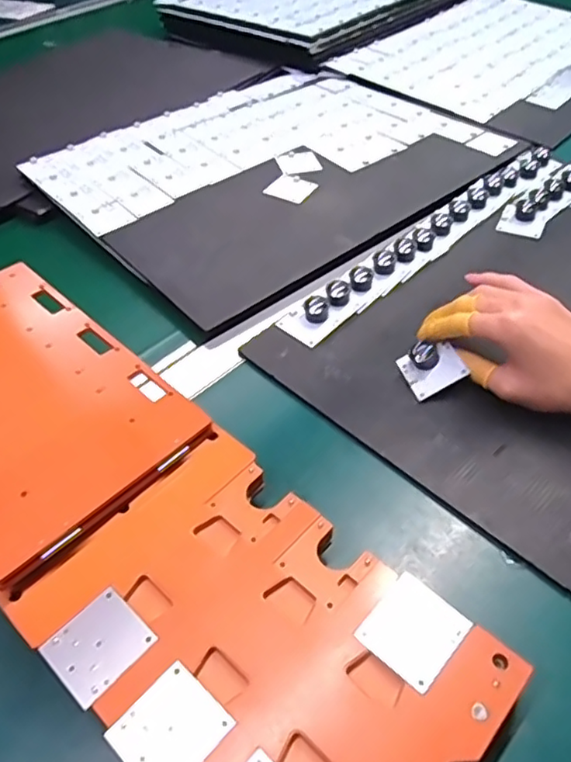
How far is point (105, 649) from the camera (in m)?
0.320
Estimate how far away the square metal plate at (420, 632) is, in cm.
32.2
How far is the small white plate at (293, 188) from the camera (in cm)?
68.4
